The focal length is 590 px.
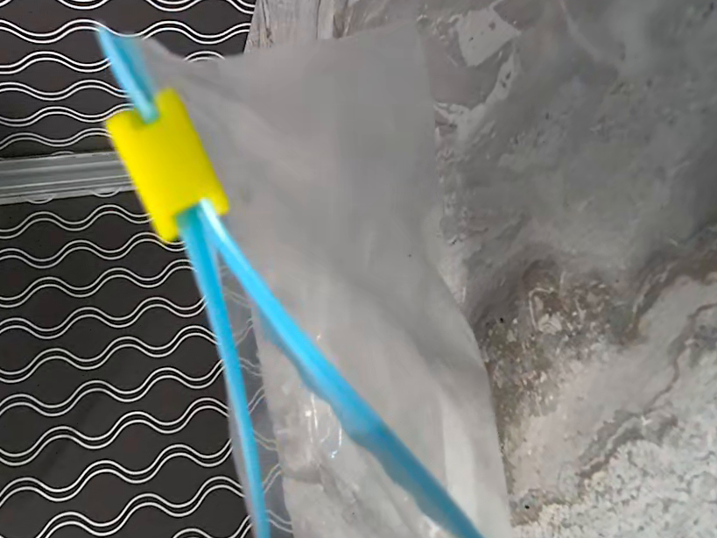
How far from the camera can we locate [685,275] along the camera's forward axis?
0.577 ft

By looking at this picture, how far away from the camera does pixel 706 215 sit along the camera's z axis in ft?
0.551

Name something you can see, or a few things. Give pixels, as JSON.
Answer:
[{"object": "yellow slider", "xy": [167, 176]}]

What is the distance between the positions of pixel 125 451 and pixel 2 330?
0.619ft

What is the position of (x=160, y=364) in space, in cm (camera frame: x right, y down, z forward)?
(-23.5, 10.4, 66.0)

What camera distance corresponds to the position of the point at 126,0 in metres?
0.502

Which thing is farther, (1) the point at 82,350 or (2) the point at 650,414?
(1) the point at 82,350

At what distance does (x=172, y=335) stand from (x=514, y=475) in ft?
1.673

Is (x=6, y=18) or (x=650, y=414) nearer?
(x=650, y=414)

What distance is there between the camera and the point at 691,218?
0.172 meters

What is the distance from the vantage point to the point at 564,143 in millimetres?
208

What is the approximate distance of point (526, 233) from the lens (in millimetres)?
230

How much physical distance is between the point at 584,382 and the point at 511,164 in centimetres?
7.8

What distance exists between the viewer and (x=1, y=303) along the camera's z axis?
61.8 cm

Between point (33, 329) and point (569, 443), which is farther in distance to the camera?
point (33, 329)

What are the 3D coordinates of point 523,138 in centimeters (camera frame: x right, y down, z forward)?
(5.7, -4.5, 22.4)

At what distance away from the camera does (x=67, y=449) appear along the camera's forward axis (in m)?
0.595

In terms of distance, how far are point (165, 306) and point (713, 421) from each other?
60.8 cm
